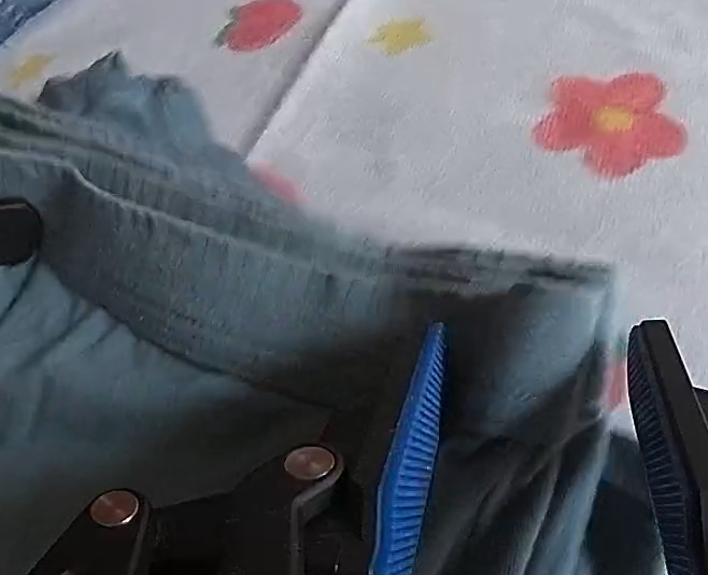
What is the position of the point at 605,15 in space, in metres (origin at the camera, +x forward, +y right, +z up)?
(0.208, 0.086, 0.095)

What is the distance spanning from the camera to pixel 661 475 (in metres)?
0.082

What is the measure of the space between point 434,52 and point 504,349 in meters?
0.126

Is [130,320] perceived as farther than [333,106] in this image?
No

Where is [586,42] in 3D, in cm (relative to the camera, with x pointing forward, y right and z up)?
(20.2, 7.6, 8.1)

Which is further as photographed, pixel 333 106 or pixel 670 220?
pixel 333 106

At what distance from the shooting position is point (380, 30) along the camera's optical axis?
0.745 feet

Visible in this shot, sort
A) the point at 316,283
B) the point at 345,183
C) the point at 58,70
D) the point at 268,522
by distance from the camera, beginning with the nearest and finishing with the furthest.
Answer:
1. the point at 268,522
2. the point at 316,283
3. the point at 345,183
4. the point at 58,70

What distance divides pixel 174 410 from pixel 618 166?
131 millimetres

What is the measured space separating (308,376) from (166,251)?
0.156 feet

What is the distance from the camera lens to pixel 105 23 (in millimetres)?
277

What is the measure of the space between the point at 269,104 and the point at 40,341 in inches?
4.14

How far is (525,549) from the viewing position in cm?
11.2

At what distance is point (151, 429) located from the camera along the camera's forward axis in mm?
152

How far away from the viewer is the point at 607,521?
4.51 inches

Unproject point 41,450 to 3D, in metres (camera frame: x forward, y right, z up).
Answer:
(0.153, -0.080, -0.042)

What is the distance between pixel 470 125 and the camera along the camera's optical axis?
0.192m

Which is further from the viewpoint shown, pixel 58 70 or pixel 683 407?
pixel 58 70

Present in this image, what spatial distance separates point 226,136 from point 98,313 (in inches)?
2.83

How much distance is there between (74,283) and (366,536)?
0.426 ft

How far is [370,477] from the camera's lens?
83mm

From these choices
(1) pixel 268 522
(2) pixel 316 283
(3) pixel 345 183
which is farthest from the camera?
(3) pixel 345 183

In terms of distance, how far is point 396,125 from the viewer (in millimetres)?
197
